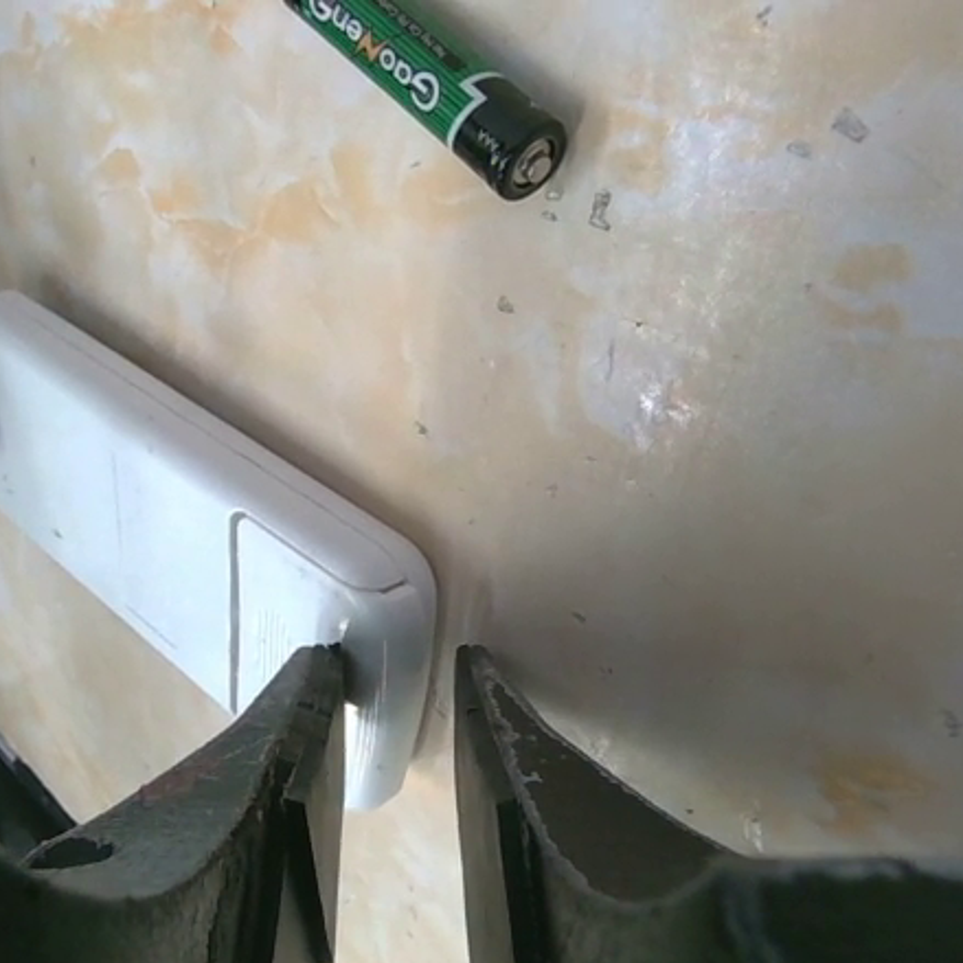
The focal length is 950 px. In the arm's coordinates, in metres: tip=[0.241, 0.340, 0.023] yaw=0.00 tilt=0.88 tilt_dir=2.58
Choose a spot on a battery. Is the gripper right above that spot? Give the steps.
Battery: at (437, 77)
Going straight down, the gripper lands at: (396, 663)
Offset right in the picture: about 0.009 m
Offset up in the picture: about 0.083 m
Picture right, in the arm's axes = (cos(yaw), sin(yaw)) = (cos(0.00), sin(0.00)) = (1.000, 0.000)
Picture up, in the arm's axes = (-sin(yaw), cos(yaw)) = (0.000, 1.000)
Move = offset right * picture right + offset up * picture up = 0.009 * (1.000, 0.000) + 0.083 * (0.000, 1.000) = (0.009, 0.083) m
Target = tip + move = (0.241, 0.340) + (0.009, 0.083) = (0.250, 0.423) m
Distance to move = sqrt(0.009^2 + 0.083^2) = 0.083 m
Lined up (within 0.02 m)? 0.083 >= 0.02, so no
